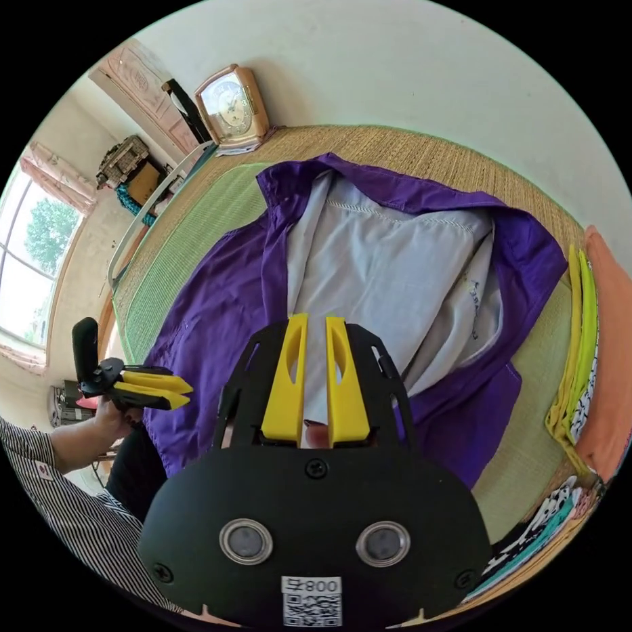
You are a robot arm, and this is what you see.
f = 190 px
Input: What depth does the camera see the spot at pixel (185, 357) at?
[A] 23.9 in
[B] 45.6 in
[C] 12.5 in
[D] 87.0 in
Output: C
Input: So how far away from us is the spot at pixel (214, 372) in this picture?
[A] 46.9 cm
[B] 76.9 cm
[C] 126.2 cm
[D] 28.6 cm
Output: D
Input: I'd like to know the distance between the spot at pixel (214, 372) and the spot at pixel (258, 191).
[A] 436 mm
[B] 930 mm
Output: A
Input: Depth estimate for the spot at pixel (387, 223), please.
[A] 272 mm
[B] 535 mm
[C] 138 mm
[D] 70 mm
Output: A
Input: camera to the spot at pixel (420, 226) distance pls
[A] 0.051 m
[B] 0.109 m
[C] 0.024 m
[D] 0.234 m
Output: D
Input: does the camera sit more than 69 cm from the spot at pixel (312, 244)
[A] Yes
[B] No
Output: B
